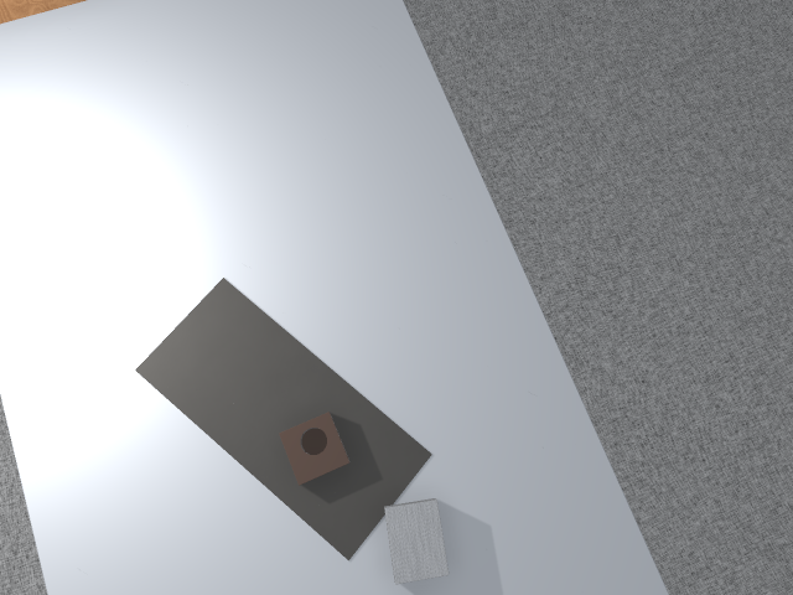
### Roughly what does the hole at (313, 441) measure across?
Roughly 0.04 metres.

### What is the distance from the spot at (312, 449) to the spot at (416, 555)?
Roughly 0.24 metres.

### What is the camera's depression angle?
Roughly 75°.

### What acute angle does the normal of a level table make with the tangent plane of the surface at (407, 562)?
Roughly 90°.

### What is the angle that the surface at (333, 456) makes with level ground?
Roughly 0°.

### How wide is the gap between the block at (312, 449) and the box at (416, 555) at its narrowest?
Roughly 0.09 metres.

